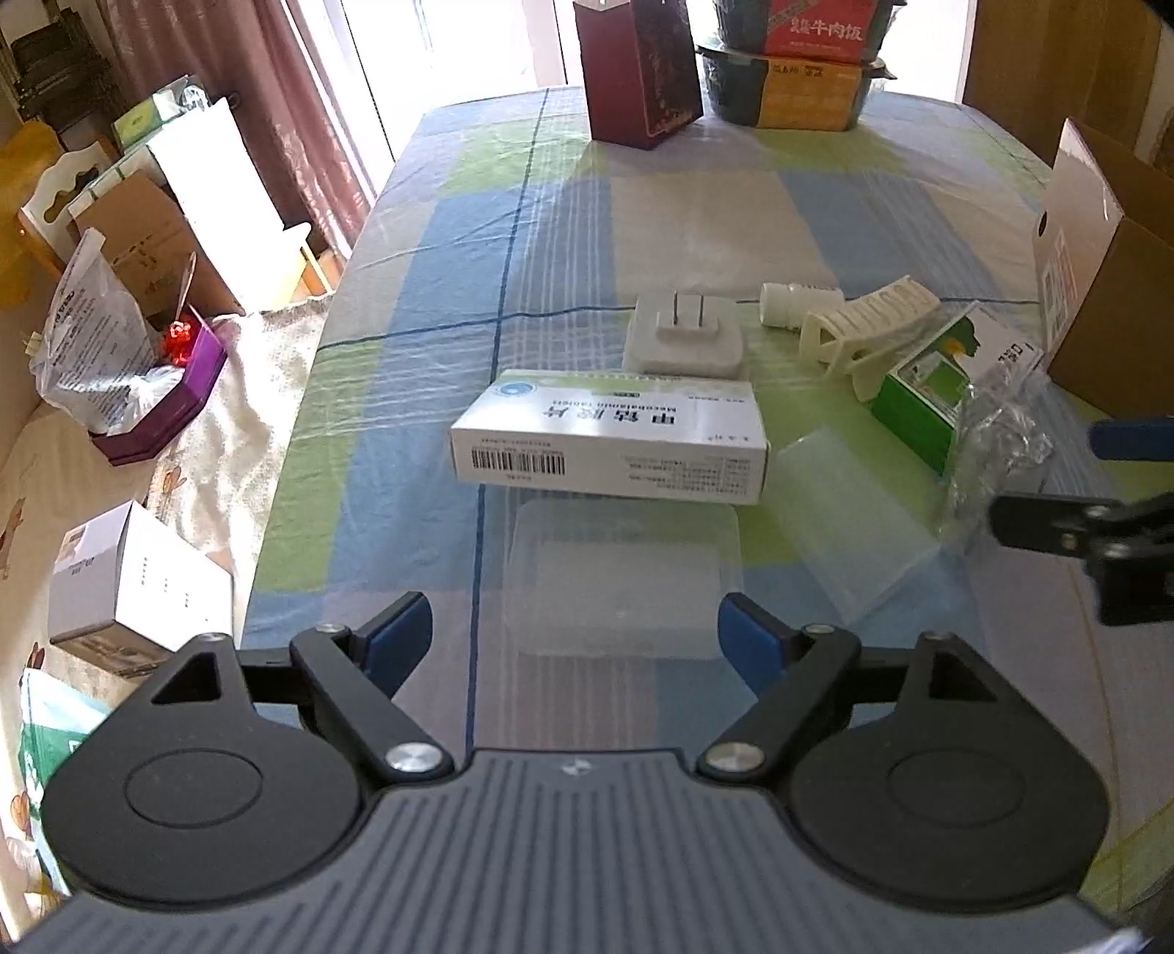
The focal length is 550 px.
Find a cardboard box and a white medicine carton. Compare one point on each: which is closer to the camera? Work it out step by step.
Cardboard box: at (621, 435), depth ≈ 19.7 cm
White medicine carton: at (132, 591), depth ≈ 36.7 cm
Compare the depths: 19.7 < 36.7
Closer to the camera: cardboard box
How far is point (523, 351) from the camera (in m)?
0.302
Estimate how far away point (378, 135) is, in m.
1.427
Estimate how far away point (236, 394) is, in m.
0.723
